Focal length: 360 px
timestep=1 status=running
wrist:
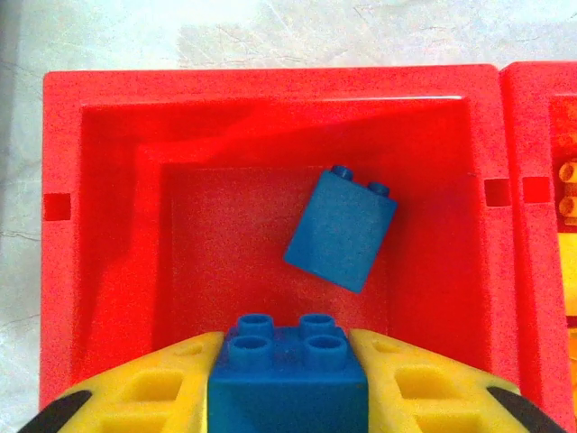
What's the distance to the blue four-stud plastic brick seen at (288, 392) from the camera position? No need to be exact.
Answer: 7 centimeters
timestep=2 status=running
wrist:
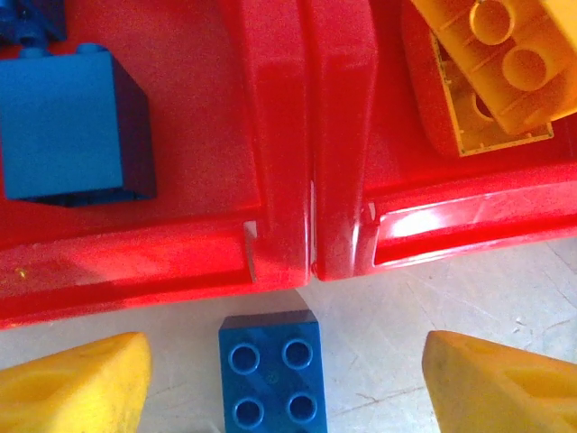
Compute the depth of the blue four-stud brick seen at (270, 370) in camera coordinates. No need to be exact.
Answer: 11 centimeters
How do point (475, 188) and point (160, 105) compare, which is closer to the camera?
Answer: Point (475, 188)
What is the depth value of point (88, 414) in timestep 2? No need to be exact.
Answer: 7 centimeters
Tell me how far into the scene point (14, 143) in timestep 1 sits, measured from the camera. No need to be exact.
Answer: 17 centimeters
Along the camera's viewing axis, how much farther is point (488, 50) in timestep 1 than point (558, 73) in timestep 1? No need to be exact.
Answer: 8 centimeters
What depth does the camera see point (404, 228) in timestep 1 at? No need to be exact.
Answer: 14 centimeters
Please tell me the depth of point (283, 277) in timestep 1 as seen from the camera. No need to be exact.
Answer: 16 centimeters
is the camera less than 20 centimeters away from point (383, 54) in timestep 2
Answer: Yes
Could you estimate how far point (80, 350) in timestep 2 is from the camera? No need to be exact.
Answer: 8 centimeters
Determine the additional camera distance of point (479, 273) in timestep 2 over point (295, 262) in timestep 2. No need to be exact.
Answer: 5 centimeters
